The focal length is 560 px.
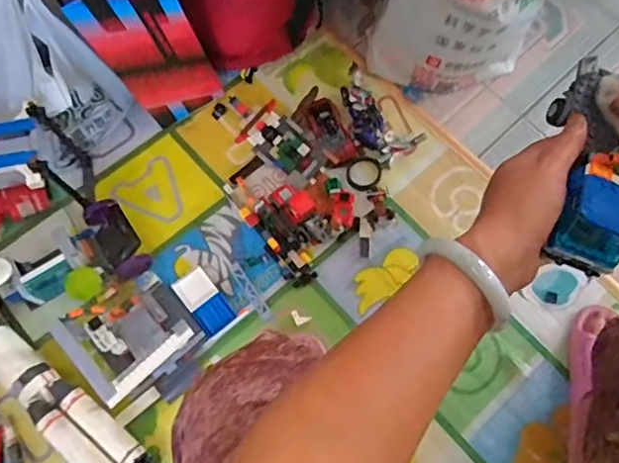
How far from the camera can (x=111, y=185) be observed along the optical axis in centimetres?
89.4

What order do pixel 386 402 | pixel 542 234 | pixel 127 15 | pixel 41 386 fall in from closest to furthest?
1. pixel 386 402
2. pixel 542 234
3. pixel 127 15
4. pixel 41 386

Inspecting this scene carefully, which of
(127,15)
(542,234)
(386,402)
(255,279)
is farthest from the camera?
(255,279)

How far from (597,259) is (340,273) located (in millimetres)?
497

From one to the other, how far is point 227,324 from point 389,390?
0.54 m

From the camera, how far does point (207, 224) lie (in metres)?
0.88

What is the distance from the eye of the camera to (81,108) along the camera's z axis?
803 mm

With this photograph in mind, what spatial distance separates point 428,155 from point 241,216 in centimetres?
31.6

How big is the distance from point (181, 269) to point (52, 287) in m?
0.18

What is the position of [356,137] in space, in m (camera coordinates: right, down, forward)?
(0.076, -0.154, 0.901)

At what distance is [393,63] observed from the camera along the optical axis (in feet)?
3.04

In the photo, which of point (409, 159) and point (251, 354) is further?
point (409, 159)

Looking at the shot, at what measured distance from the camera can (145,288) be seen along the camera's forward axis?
0.82m

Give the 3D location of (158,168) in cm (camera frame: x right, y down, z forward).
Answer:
(-23.8, -10.2, 90.5)

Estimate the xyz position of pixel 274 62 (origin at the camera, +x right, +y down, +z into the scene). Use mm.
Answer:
(-59, -292, 957)

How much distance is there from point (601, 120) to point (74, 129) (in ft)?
2.32

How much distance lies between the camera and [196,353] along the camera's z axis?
81.5 centimetres

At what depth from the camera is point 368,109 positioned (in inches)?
35.83

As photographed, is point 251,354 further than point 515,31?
No

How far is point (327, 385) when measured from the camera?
1.002ft

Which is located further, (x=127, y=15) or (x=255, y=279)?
(x=255, y=279)

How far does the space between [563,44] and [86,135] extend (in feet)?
2.77

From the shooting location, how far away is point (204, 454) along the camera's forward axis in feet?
1.16
